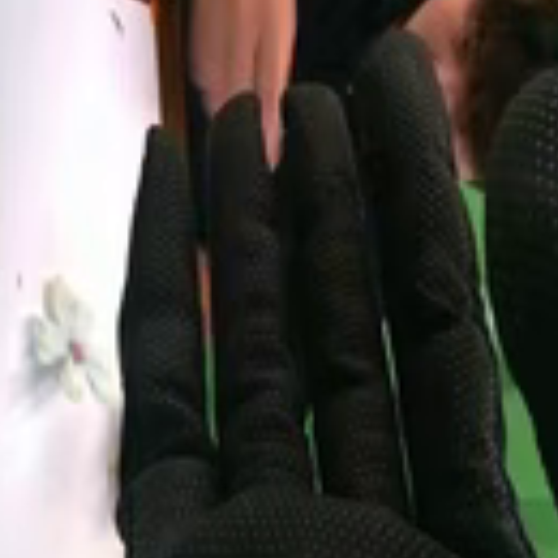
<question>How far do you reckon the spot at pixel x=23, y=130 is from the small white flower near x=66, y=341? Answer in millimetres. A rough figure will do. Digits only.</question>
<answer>66</answer>
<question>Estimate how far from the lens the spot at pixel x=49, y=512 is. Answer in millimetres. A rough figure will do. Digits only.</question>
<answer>255</answer>
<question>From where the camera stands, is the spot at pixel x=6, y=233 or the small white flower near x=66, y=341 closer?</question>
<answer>spot at pixel x=6, y=233</answer>
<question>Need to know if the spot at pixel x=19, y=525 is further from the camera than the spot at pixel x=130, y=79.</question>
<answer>no</answer>
